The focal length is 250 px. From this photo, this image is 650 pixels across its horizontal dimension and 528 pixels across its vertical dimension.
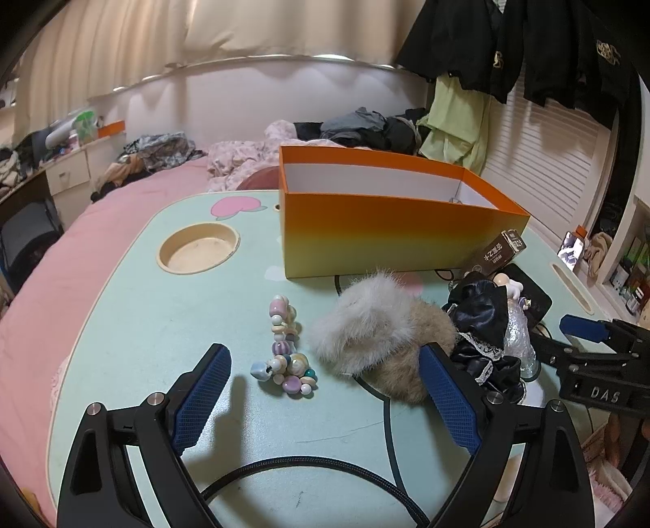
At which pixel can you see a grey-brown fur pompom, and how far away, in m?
(378, 337), 0.111 m

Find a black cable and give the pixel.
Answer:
(386, 406)

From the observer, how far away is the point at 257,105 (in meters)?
1.069

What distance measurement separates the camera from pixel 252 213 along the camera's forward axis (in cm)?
25.3

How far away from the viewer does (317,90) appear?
106.2 centimetres

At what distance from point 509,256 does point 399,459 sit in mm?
157

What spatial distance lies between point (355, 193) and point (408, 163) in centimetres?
7.4

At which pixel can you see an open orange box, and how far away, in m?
[386,240], 0.170 m

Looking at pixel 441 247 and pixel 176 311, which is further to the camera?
pixel 441 247

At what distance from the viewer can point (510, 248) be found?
0.149 metres

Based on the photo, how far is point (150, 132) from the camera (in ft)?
3.320

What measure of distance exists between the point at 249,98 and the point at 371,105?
0.668 m

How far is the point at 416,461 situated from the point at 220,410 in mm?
101

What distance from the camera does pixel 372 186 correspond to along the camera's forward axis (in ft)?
0.878

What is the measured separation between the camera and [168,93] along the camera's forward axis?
2.924ft

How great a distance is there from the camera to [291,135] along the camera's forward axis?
0.901 m

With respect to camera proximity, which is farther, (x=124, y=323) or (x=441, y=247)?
(x=441, y=247)

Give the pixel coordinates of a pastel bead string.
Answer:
(284, 349)

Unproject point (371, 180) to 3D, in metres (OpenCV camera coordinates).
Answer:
(0.054, -0.107, 0.263)

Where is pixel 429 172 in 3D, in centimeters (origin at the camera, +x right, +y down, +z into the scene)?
(12.8, -12.6, 26.5)

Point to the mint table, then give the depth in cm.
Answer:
(142, 325), 13.8 cm

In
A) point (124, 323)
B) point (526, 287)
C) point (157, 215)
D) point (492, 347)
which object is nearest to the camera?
point (492, 347)
